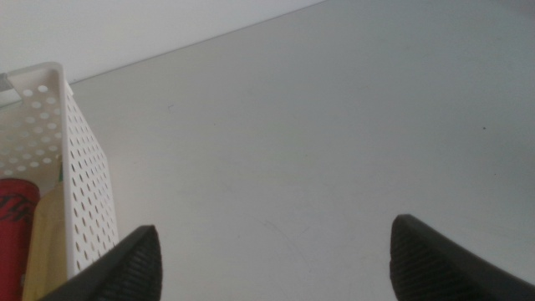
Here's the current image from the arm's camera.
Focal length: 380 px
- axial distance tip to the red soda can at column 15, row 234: 21.1 cm
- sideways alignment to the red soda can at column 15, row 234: left: 24.6 cm
